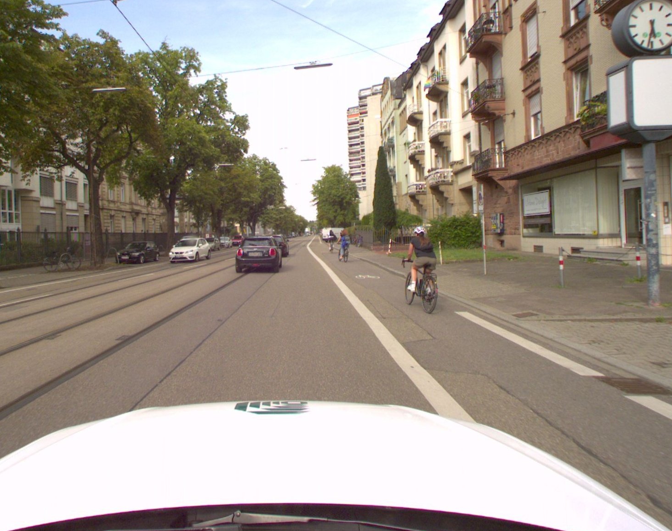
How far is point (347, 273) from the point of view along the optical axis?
16.8 meters

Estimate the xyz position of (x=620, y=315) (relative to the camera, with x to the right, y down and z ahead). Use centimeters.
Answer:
(441, 75, 802)

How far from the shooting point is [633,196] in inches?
675

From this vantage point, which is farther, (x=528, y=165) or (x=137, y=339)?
(x=528, y=165)

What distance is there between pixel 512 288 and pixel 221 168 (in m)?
45.1

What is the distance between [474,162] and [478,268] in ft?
46.7

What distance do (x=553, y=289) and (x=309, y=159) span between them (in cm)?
3903

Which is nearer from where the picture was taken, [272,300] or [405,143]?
[272,300]

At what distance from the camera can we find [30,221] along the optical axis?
31105 mm

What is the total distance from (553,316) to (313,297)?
190 inches

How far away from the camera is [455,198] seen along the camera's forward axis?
32100mm

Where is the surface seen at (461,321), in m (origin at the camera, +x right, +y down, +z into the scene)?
(2.08, 0.93, 8.31)

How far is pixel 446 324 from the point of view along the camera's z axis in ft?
26.0

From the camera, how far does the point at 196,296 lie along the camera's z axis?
1042 cm

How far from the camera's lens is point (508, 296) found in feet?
34.9

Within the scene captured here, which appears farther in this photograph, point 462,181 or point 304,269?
point 462,181

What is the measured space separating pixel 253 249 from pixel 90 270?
10679mm

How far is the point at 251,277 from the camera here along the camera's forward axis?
49.2ft

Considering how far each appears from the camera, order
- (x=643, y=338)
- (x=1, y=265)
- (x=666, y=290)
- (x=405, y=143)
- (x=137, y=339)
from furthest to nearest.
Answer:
(x=405, y=143)
(x=1, y=265)
(x=666, y=290)
(x=643, y=338)
(x=137, y=339)

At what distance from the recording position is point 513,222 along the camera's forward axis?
24.1 metres

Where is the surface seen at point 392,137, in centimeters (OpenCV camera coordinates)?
(642, -1549, 5503)

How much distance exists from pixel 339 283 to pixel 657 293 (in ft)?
24.0

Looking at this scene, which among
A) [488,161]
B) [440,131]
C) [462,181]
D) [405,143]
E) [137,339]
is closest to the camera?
[137,339]
